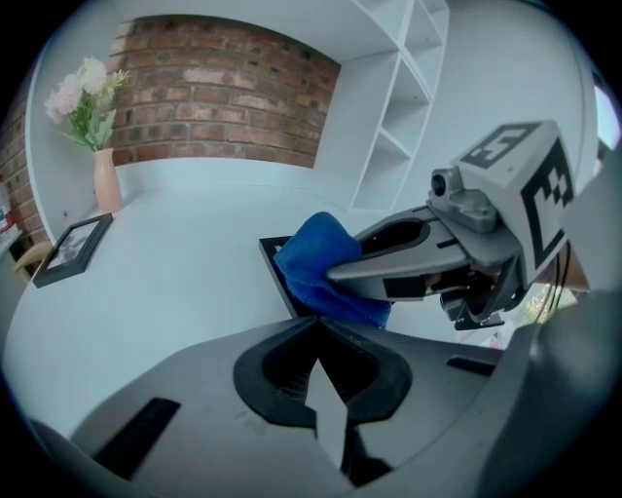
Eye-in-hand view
For the spot at pixel (447, 217) and the spot at pixel (199, 252), which is farther from the camera?
A. the spot at pixel (447, 217)
B. the spot at pixel (199, 252)
-> B.
Tell me how far into the scene the spot at pixel (244, 135) sits, measured from the camera.
A. 67.3 cm
B. 38.6 cm
C. 22.1 cm
-> B.
Range to the spot at pixel (363, 194)?
A. 38.2 cm
B. 23.1 cm
C. 63.1 cm
D. 104.4 cm
-> C.
I need to know if the spot at pixel (223, 326) is closer than 20 cm to the camera.
A. Yes
B. No
-> A.
Compare the depth of the spot at pixel (338, 156) and the spot at pixel (403, 172). Which is farther?
A. the spot at pixel (338, 156)
B. the spot at pixel (403, 172)
-> B.
The spot at pixel (244, 135) is how far from the spot at pixel (223, 326)?
A. 53.7 cm
B. 79.7 cm
C. 118.2 cm
D. 36.2 cm
-> A.
